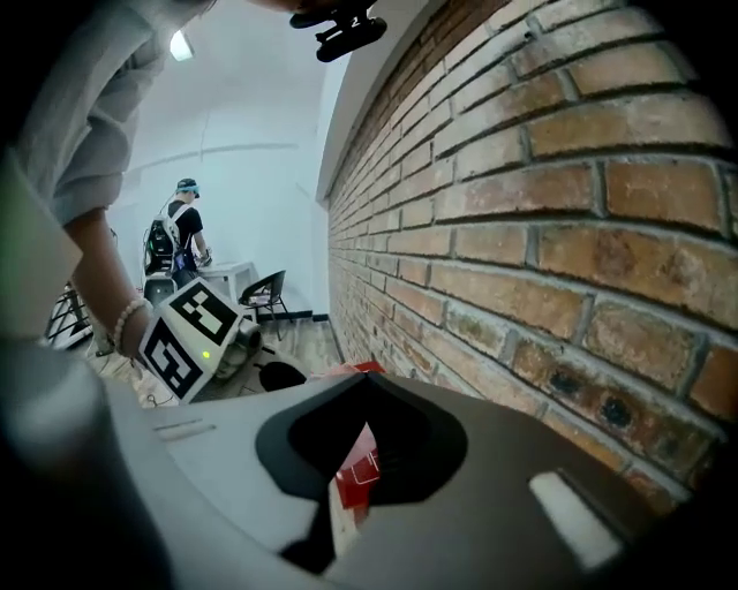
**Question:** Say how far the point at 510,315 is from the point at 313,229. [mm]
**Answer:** 2049 mm

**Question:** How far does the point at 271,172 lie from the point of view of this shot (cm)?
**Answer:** 164.9 cm

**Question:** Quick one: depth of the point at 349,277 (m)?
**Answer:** 0.935 m

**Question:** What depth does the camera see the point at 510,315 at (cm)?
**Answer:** 17.0 cm

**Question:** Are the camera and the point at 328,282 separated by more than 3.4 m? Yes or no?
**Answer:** no

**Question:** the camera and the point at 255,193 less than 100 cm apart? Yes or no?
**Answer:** no

